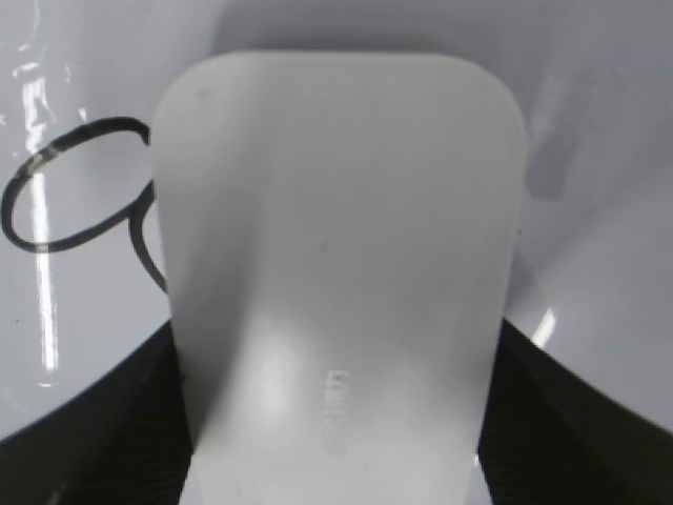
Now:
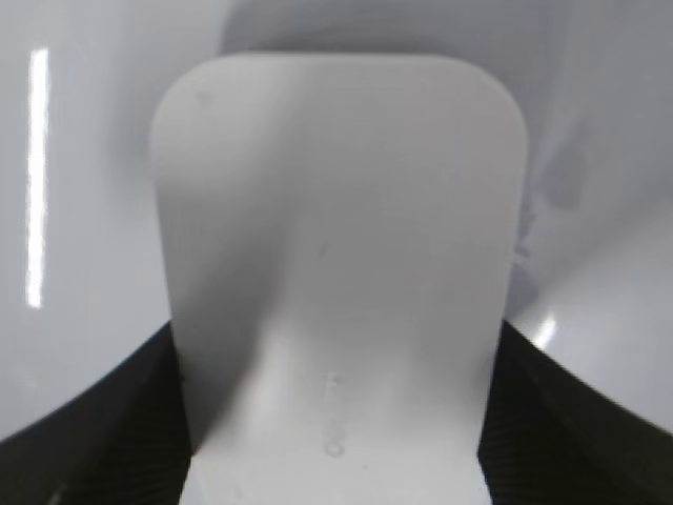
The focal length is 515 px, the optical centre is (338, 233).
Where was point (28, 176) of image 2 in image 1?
out of view
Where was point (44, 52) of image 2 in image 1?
out of view
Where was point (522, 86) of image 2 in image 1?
[242, 16]
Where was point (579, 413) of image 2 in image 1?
on the gripper
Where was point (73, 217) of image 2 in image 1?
out of view
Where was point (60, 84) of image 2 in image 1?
out of view
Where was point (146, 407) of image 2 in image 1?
on the gripper
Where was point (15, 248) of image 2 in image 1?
out of view
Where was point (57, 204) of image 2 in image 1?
out of view
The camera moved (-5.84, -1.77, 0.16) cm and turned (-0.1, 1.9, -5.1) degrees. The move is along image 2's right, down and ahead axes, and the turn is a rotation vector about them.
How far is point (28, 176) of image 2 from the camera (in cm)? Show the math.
Match in image 1: out of view, so can't triangulate
Estimated depth ≈ 13.1 cm
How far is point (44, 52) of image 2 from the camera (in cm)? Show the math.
Match in image 1: out of view, so can't triangulate
Estimated depth ≈ 11.5 cm
